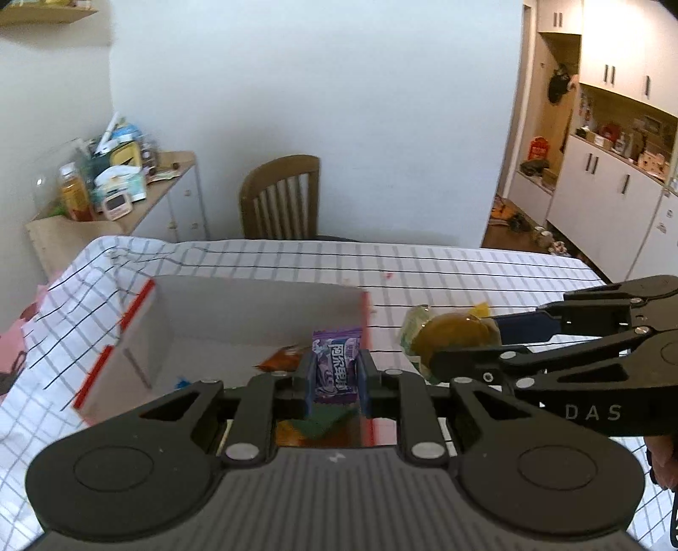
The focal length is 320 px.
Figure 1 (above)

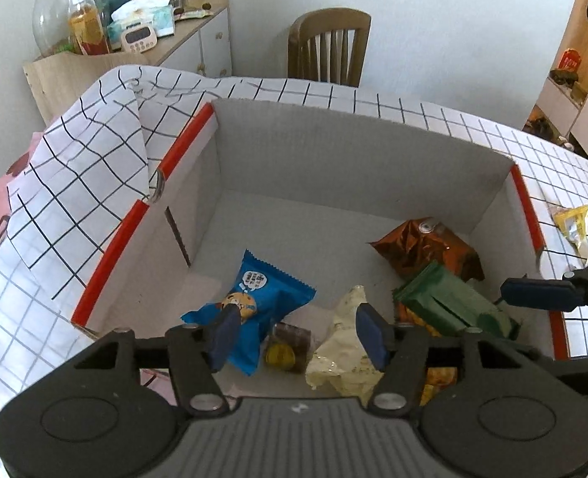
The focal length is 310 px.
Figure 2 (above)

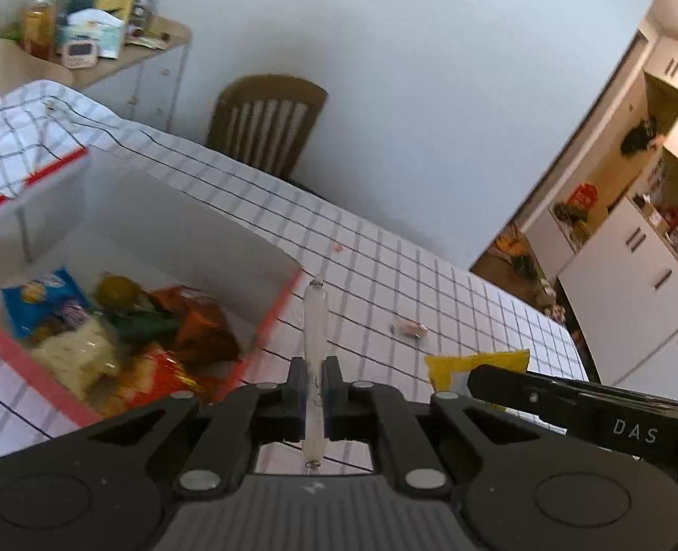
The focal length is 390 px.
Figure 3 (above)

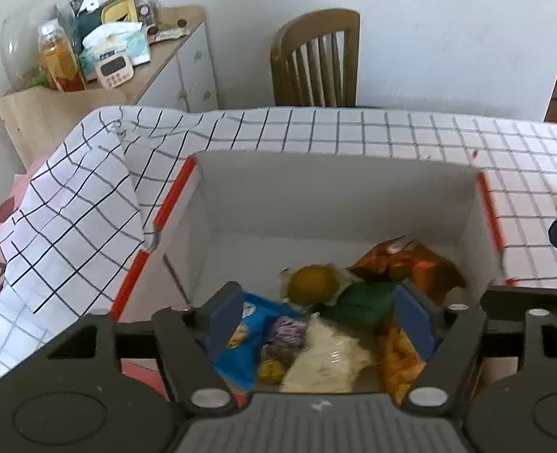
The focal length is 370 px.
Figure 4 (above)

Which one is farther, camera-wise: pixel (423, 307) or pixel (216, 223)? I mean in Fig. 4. Pixel (216, 223)
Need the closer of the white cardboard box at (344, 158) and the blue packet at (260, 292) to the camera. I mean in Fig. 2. The blue packet
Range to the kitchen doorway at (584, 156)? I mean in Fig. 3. 249.3 centimetres
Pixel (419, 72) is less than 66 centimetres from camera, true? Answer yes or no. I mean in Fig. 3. No
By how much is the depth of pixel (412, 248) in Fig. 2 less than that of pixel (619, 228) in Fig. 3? 175.9 centimetres
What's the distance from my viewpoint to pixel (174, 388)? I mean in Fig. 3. 27.1 centimetres
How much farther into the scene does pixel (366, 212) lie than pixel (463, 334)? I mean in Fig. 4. 28.2 centimetres
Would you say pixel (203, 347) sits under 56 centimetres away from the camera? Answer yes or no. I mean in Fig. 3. Yes
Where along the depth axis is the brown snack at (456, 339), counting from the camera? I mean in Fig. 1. 17.0 centimetres
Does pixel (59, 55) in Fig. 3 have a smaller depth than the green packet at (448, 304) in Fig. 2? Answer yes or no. No
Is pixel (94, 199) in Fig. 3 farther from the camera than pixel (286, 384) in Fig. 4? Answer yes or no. Yes
